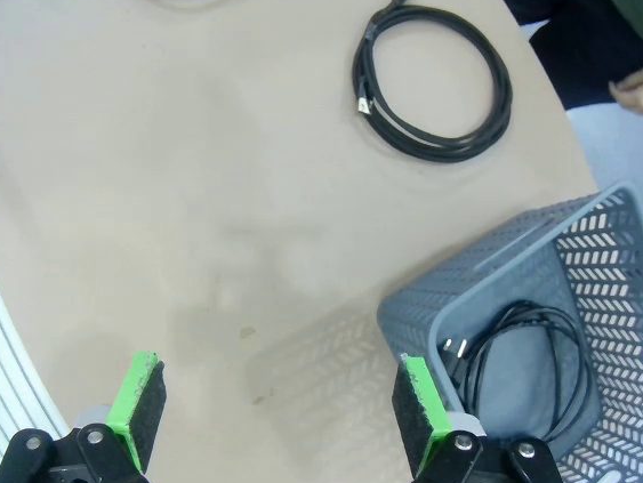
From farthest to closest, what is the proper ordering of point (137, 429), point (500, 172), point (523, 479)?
point (500, 172) → point (137, 429) → point (523, 479)

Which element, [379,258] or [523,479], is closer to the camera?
[523,479]

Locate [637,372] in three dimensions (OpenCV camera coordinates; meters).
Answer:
(0.326, 0.132, 0.322)

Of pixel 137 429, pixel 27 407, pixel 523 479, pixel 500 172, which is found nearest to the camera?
pixel 523 479

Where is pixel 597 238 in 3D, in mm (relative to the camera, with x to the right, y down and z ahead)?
(252, -4, 320)

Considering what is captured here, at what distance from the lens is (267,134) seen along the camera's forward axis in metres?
0.34

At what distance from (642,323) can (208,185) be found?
0.41 m

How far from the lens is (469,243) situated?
0.37 m

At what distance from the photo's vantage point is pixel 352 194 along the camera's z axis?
34.7 cm

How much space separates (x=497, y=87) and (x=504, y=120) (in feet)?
0.14

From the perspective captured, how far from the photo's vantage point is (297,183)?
1.111 feet

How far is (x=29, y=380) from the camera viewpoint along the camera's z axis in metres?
0.29

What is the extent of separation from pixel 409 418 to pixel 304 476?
28.0 cm

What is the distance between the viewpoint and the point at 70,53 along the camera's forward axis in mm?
304

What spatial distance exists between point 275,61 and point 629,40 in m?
0.56

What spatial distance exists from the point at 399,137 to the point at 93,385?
338mm

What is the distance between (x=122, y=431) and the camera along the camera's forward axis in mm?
85

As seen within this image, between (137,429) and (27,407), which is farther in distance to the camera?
(27,407)

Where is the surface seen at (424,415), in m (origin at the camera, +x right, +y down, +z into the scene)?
(0.026, 0.043, 0.095)

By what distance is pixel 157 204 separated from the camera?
1.040ft

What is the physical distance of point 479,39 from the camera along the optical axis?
1.210ft

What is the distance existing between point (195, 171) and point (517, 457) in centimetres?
30.5

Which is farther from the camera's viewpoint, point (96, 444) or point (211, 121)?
point (211, 121)
